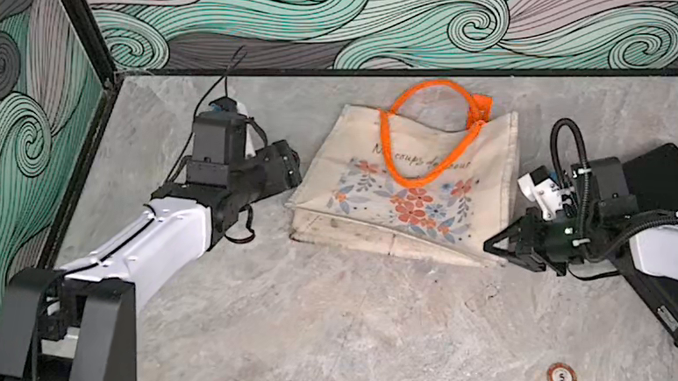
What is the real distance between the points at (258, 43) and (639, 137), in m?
0.73
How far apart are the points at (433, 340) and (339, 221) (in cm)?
22.1
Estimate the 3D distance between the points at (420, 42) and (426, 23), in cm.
4.2
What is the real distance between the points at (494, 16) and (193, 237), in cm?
75.5
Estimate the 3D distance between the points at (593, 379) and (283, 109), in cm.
69.6
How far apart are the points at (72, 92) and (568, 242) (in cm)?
89.8
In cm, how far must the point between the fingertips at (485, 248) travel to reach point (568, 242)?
14.3
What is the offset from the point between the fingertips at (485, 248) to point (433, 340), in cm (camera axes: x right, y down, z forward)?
-7.8, 12.5, -2.9
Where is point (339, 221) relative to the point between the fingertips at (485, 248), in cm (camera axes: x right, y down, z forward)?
-21.7, -3.4, 3.8
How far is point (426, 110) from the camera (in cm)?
118.6
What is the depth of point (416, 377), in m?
0.86
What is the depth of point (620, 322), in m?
0.92
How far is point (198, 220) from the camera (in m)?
0.64
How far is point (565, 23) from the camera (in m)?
1.21
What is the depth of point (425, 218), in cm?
98.2
